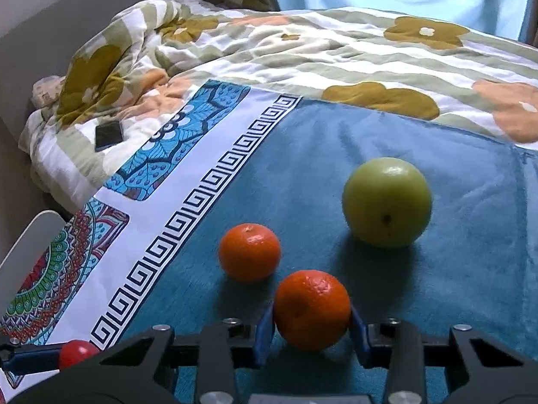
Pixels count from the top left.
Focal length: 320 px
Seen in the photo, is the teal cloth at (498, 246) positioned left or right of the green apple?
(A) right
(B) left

(A) right

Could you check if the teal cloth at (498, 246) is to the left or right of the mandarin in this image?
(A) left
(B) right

(B) right

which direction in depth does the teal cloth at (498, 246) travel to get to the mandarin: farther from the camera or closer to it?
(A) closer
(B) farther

(A) closer

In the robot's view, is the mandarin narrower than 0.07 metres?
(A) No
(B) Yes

(B) Yes

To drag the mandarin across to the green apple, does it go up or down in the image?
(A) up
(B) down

(A) up

